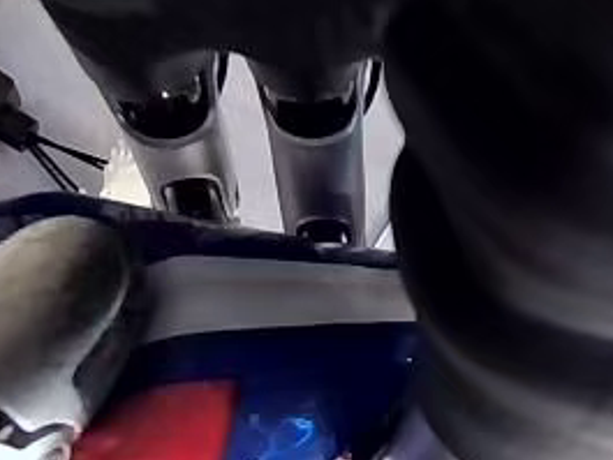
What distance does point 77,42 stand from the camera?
0.357 ft

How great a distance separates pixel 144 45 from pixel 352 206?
0.07m

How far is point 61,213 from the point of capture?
118mm

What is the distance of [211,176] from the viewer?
0.16 m

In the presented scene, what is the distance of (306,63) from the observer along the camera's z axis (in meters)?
0.09

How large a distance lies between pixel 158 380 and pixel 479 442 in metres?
0.05

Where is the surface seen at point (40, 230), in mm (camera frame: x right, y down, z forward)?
(-36, 1, 106)

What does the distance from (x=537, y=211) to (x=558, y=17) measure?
0.01m

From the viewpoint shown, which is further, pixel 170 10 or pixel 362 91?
pixel 362 91

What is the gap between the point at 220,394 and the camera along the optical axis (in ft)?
0.34

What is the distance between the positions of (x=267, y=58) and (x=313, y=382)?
4.6cm

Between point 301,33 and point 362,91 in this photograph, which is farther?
point 362,91

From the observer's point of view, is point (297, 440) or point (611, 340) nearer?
point (611, 340)

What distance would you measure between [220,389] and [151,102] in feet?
0.18

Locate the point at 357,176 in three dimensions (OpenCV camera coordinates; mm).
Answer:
(12, -11, 161)

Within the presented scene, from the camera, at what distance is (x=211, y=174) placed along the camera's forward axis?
162 mm

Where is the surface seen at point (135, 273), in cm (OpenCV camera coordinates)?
(-2.4, 0.7, 10.7)

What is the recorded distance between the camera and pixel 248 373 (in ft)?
0.35

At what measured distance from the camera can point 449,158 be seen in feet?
0.21

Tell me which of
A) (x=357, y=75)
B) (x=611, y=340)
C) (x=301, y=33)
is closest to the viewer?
(x=611, y=340)

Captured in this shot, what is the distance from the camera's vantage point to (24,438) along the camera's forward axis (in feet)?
0.28

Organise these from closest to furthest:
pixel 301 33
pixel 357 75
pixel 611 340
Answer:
pixel 611 340
pixel 301 33
pixel 357 75
